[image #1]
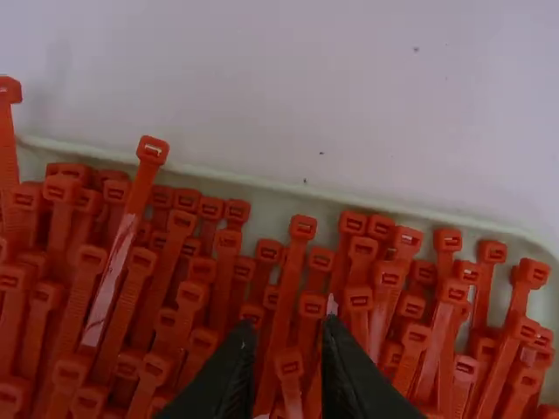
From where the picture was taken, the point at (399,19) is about 145 millimetres away.
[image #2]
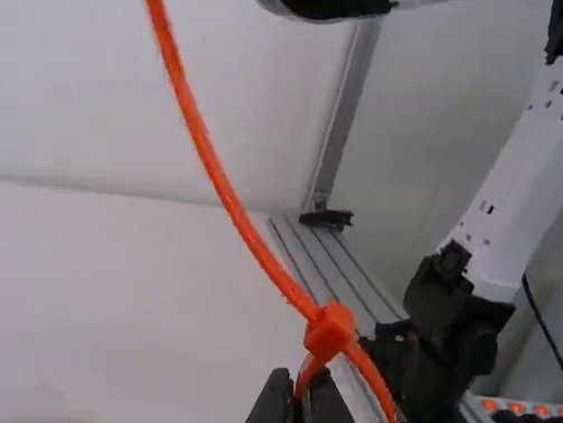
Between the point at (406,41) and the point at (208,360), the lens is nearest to the point at (208,360).
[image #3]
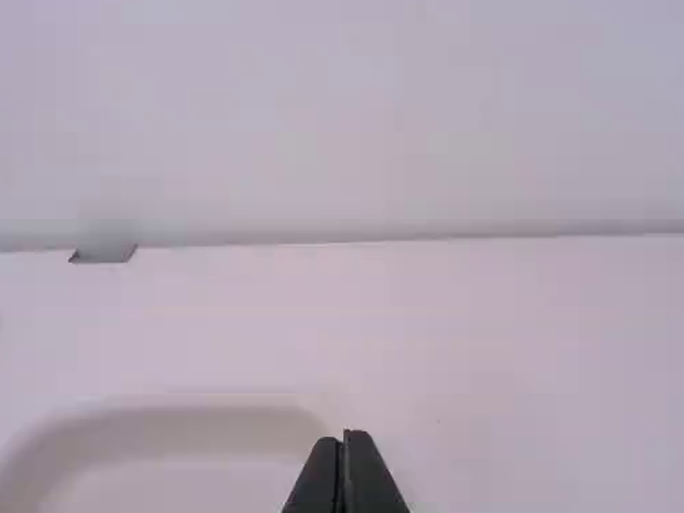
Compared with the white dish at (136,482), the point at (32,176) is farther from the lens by 248 millimetres.
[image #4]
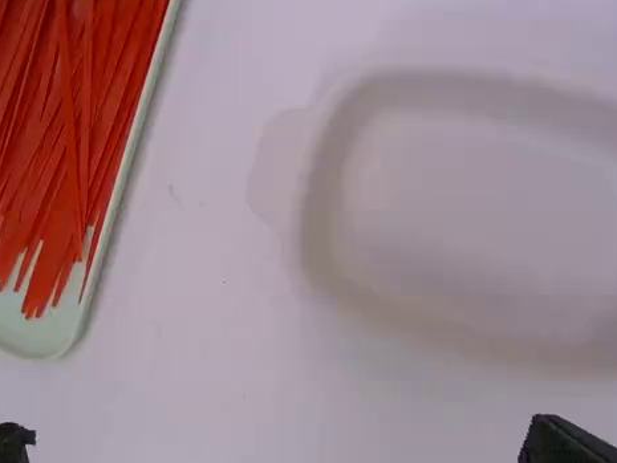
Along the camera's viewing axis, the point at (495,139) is 290 millimetres out.
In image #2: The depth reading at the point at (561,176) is 332 millimetres.
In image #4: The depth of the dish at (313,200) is 301 millimetres.
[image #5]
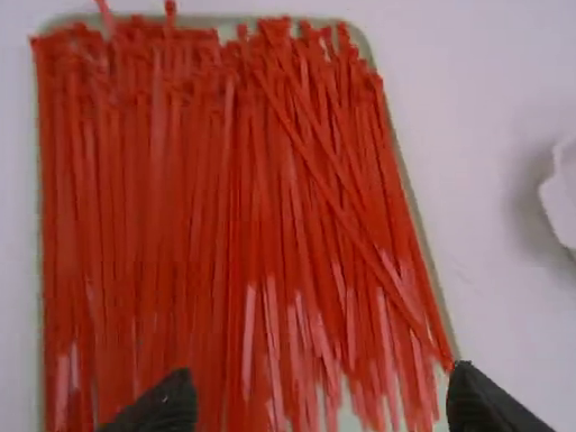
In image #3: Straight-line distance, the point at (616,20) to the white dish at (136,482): 556 millimetres.
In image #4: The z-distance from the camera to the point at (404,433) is 288 millimetres.
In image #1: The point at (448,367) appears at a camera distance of 121 millimetres.
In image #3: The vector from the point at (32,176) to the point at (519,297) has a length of 508 millimetres.
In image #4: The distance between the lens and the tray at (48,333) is 324 millimetres.
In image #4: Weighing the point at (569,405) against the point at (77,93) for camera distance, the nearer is the point at (569,405).
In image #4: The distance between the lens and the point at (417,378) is 289 millimetres.
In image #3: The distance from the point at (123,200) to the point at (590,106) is 498 millimetres.
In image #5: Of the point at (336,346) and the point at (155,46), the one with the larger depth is the point at (155,46).
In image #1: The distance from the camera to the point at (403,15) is 145 millimetres.
